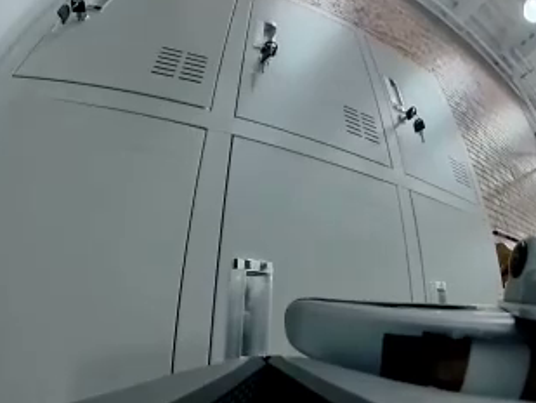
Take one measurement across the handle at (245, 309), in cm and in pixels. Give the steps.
Real span ≈ 4.2 cm
Edge pixels: (228, 308), (271, 311)
Span in pixels = √((271 - 228)² + (311 - 308)²) = 43 px
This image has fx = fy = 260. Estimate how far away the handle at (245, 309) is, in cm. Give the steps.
Distance = focal length × real span / span in pixels = 260 × 4.2 / 43 = 25.4 cm
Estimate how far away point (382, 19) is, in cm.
169.9
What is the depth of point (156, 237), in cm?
22.9
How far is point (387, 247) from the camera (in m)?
0.328
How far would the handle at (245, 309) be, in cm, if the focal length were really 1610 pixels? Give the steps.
Distance = focal length × real span / span in pixels = 1610 × 4.2 / 43 = 157.3 cm
